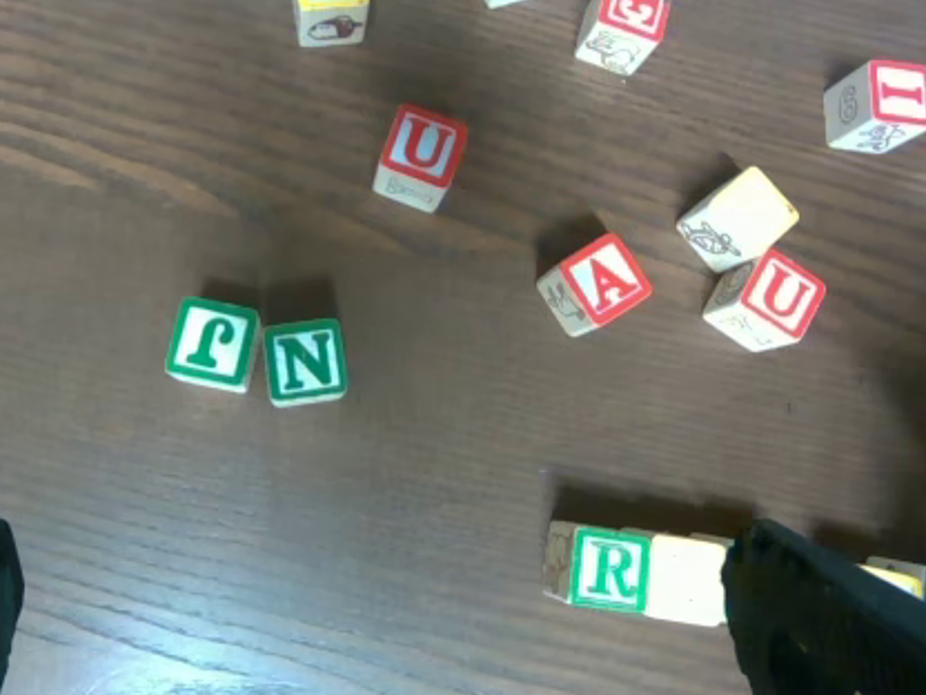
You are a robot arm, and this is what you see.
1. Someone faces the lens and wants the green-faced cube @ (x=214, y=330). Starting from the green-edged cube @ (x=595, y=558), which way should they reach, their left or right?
right
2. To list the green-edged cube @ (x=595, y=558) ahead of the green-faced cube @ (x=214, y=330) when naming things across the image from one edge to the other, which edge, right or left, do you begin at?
right
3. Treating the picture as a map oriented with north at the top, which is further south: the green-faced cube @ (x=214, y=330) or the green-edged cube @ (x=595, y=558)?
the green-edged cube
